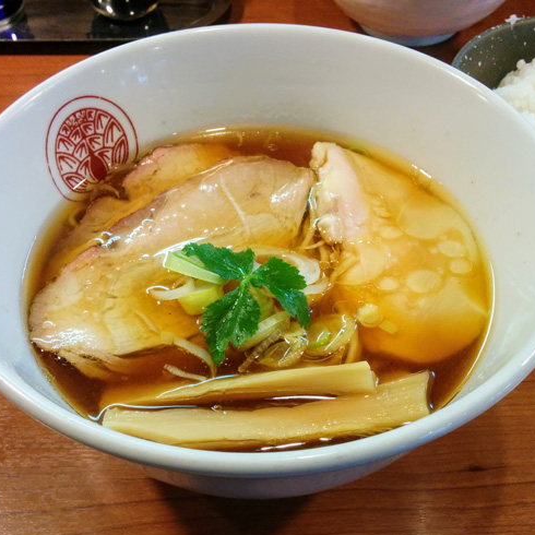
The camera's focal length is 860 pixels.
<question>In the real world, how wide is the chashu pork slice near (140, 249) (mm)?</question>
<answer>I'd say 50 millimetres.</answer>
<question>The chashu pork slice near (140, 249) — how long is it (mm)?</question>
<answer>Maybe 116 millimetres.</answer>
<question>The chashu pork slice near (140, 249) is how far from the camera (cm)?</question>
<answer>I'd estimate 32.1 centimetres.</answer>
